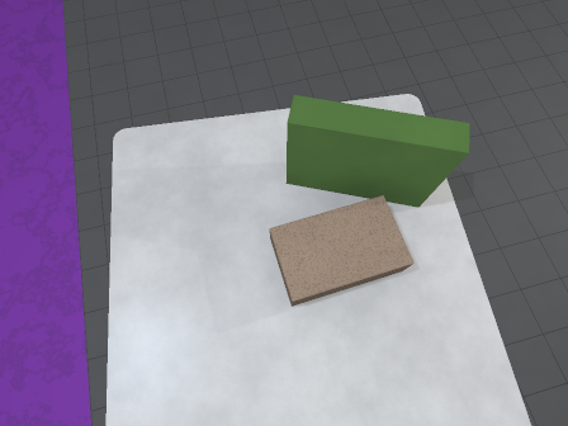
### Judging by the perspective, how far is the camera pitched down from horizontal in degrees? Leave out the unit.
68

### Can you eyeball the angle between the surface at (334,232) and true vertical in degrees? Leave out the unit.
90

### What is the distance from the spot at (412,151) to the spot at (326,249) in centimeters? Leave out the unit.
11.8

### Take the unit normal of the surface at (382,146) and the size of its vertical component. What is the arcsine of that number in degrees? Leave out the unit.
0

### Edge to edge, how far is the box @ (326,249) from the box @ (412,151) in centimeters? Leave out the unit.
1.1

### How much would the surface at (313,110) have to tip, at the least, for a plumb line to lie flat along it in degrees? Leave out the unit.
90

